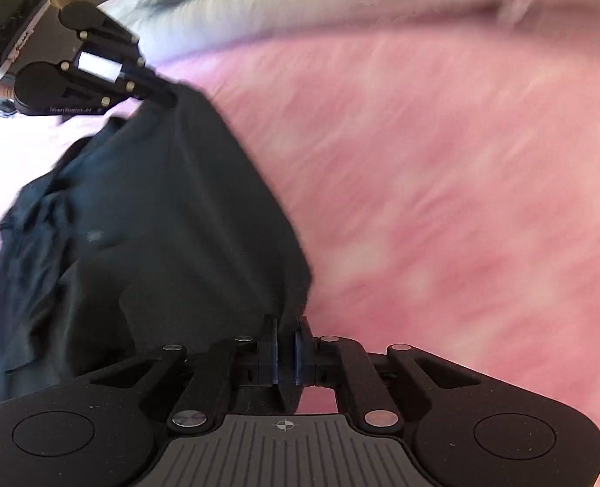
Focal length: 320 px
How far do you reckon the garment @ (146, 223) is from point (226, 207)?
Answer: Somewhere around 7.4 centimeters.
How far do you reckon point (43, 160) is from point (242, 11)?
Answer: Somewhere around 50.8 centimeters.
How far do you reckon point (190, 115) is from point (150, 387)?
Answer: Somewhere around 23.1 centimeters.
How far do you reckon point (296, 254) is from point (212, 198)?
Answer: Somewhere around 7.1 centimeters.
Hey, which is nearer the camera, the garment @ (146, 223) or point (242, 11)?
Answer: Looks like the garment @ (146, 223).
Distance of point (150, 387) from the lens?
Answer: Approximately 6.4 centimeters.
